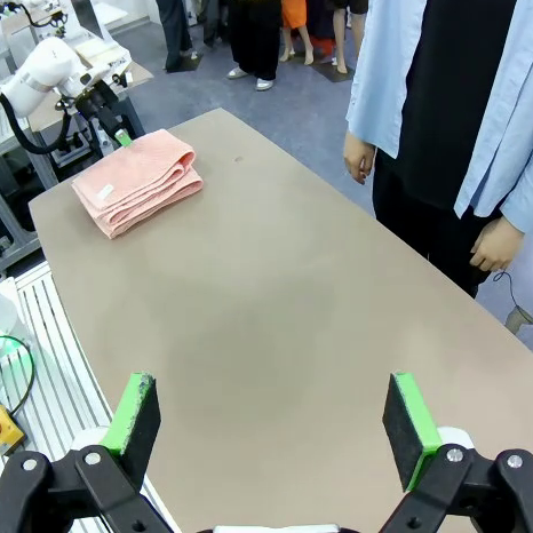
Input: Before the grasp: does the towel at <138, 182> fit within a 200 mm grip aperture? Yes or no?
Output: No.
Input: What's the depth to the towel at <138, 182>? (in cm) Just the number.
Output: 84.3
